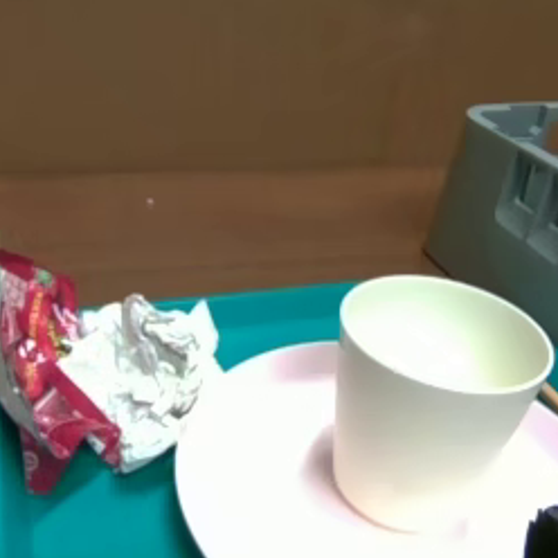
### Could you tell me whether the cup would fit into a gap 4 in wide?
Yep

### how long is the cup actually, not in the image
(Unit: inches) Tell me briefly.
Around 3.9 in long.

